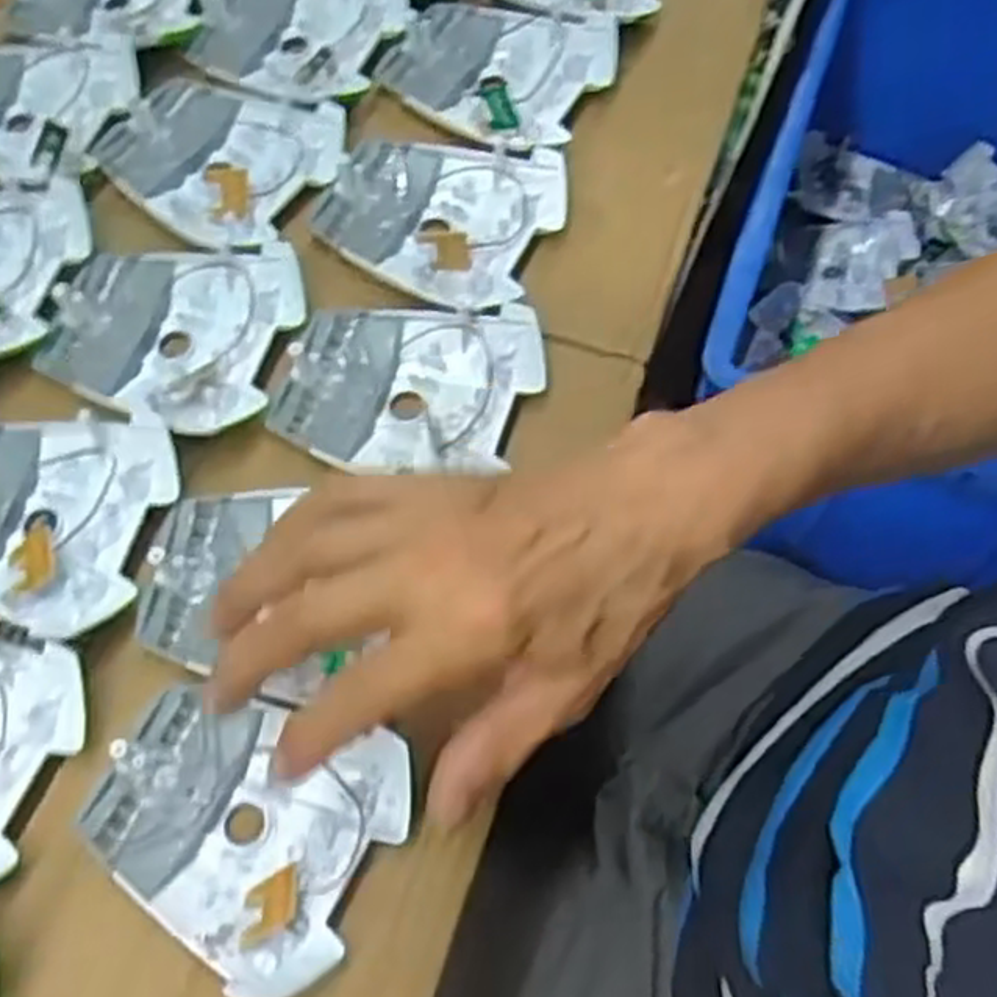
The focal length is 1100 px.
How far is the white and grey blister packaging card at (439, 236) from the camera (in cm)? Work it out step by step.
Endpoints: (313, 212), (564, 227)
True span: about 12.1 cm
Apparent span = sqrt((564 - 313)^2 + (227 - 212)^2) = 251 px
Depth = focal length * true span / apparent span = 1100 * 12.1 / 251 = 53.0 cm
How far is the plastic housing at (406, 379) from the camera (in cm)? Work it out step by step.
Endpoints: (270, 389), (547, 384)
True span: about 12.3 cm
Apparent span = sqrt((547 - 270)^2 + (389 - 384)^2) = 277 px
Depth = focal length * true span / apparent span = 1100 * 12.3 / 277 = 48.8 cm
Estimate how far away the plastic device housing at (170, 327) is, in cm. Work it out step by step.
Endpoints: (53, 322), (303, 322)
True span: about 11.2 cm
Apparent span = 303 - 53 = 250 px
Depth = focal length * true span / apparent span = 1100 * 11.2 / 250 = 49.3 cm
